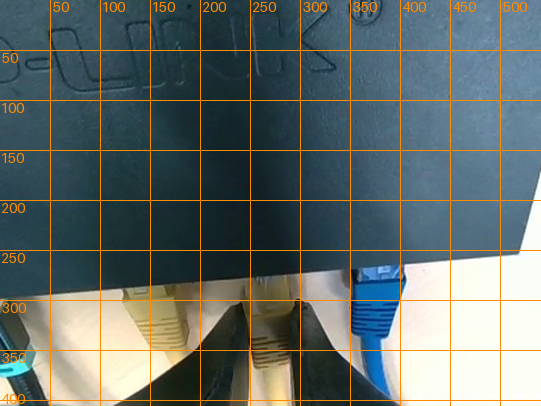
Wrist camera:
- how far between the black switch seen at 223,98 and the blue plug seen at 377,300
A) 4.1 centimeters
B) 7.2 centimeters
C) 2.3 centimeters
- B
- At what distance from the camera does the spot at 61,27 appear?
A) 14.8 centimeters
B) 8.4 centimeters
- B
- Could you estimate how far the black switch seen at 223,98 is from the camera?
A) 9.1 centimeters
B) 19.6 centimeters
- A
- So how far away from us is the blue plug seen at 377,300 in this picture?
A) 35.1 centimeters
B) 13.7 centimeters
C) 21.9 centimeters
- B
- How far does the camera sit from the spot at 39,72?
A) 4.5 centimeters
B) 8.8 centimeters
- B
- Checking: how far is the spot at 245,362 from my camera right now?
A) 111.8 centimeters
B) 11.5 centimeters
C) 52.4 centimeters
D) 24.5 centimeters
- B
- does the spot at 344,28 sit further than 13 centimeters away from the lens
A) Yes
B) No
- B
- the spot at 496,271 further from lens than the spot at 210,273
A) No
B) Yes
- B
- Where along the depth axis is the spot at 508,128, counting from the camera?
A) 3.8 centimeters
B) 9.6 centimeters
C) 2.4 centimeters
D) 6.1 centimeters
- B
